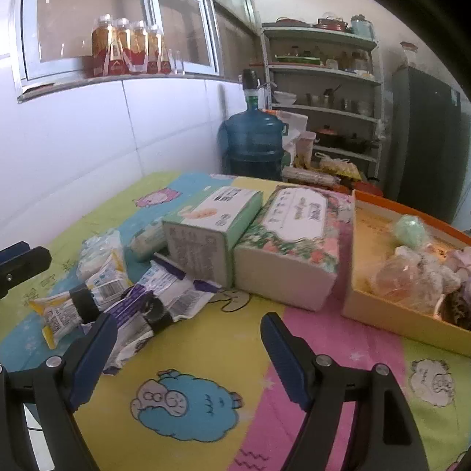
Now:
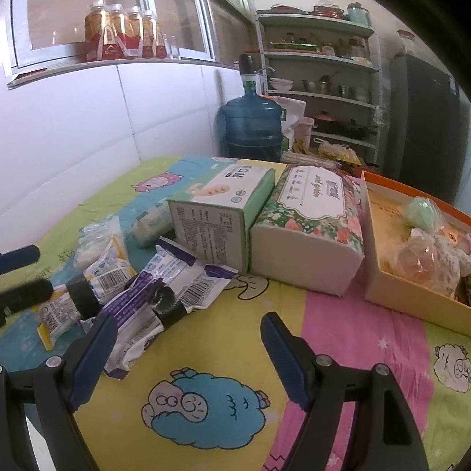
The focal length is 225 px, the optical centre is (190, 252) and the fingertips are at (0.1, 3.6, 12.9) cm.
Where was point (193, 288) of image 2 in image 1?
[181, 299]
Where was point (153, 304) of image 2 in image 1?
[145, 312]
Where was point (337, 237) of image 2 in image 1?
[311, 259]
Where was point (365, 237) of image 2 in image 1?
[346, 256]
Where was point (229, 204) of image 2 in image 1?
[214, 227]
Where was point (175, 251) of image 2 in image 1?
[167, 266]
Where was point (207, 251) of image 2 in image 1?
[195, 267]
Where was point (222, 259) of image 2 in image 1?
[209, 275]
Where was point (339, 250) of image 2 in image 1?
[312, 270]
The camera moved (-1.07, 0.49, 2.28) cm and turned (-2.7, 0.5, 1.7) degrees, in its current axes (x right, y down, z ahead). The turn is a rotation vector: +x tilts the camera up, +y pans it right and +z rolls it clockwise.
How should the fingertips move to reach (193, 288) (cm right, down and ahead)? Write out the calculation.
Match in image 1: (181, 299)
Lens distortion: small
With the camera's turn undone = (181, 299) rotated by (2.7, -0.5, -1.7) degrees = (180, 288)
Disparity in x = 180 - 193 = -13 px
Pixels from centre = 180 - 190 = -10 px
Depth = (focal length * move right - pixels from centre * move ahead) / disparity = (225 * (-1.07) - (-10) * 2.28) / (-13) = (-240.75 - (-22.8)) / (-13) = -217.95 / (-13) = 16.8 cm
Right of the camera = (x - centre x) * depth / focal length = (193 - 190) * 16.8 / 225 = 0.2 cm
Down from the camera = (y - centre y) * depth / focal length = (288 - 252) * 16.8 / 225 = 2.7 cm
From the fingertips = (right, down, depth) - fingertips = (0.2, 2.7, 16.8) - (0.1, 3.6, 12.9) = (0.1, -0.9, 3.9) cm
Would closing now pinch that exact spot? no
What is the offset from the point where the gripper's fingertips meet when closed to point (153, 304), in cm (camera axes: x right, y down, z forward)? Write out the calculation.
Match in image 1: (145, 312)
Lens distortion: small
With the camera's turn undone = (145, 312) rotated by (2.7, -0.5, -1.7) degrees = (145, 302)
Disparity in x = 145 - 153 = -8 px, too small to triangulate
Depth ≈ 14.2 cm
Right of the camera = (x - centre x) * depth / focal length = (153 - 190) * 14.2 / 225 = -2.3 cm
Down from the camera = (y - centre y) * depth / focal length = (304 - 252) * 14.2 / 225 = 3.3 cm
From the fingertips = (right, down, depth) - fingertips = (-2.3, 3.3, 14.2) - (0.1, 3.6, 12.9) = (-2.4, -0.3, 1.3) cm
Would closing now pinch that exact spot? maybe
